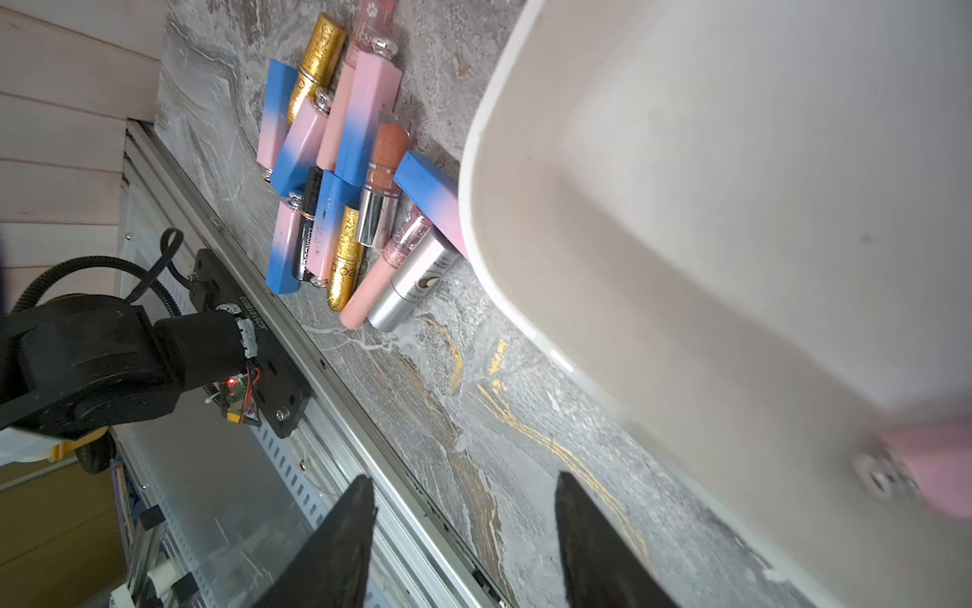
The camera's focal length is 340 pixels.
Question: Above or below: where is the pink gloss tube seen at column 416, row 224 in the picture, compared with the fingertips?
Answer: above

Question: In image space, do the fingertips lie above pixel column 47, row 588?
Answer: yes

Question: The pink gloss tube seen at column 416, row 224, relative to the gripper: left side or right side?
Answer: left

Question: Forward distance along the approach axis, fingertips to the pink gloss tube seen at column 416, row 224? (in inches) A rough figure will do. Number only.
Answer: 5

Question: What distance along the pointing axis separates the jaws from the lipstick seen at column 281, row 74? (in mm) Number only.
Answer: 221

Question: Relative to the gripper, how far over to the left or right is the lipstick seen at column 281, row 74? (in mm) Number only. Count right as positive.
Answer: -136

